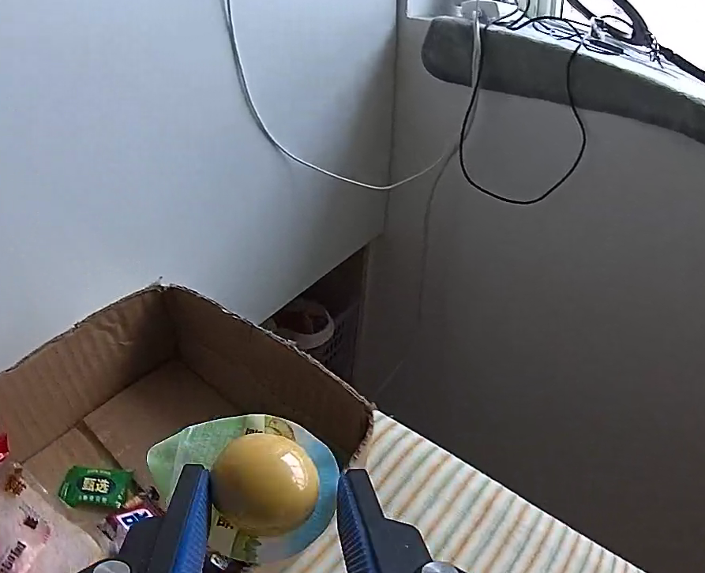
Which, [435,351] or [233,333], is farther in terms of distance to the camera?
[435,351]

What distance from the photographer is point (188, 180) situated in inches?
14.73

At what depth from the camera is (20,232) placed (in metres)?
0.260

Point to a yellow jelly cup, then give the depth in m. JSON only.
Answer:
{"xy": [264, 496], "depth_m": 0.103}

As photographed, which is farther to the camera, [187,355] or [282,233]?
[282,233]

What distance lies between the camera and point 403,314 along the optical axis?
742 millimetres

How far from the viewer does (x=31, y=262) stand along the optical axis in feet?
0.900

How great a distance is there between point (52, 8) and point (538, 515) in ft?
1.344

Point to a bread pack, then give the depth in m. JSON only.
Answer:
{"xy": [14, 539], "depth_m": 0.147}

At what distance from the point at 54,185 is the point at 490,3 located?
53.7cm

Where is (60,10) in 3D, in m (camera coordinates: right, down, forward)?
(-0.166, -0.180, 0.225)

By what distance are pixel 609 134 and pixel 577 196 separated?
0.278ft

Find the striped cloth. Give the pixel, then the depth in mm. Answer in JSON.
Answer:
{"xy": [543, 571], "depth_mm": 208}

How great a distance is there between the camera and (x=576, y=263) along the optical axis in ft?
1.772

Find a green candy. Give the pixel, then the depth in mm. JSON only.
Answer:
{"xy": [93, 488], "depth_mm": 215}

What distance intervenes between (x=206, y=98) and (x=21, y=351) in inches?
9.47

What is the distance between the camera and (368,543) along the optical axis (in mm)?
85

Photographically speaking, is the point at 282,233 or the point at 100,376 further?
the point at 282,233

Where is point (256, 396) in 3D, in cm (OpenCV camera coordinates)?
(-5.3, 6.2, 26.5)

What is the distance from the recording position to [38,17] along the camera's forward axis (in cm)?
21.4

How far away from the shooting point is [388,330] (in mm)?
775
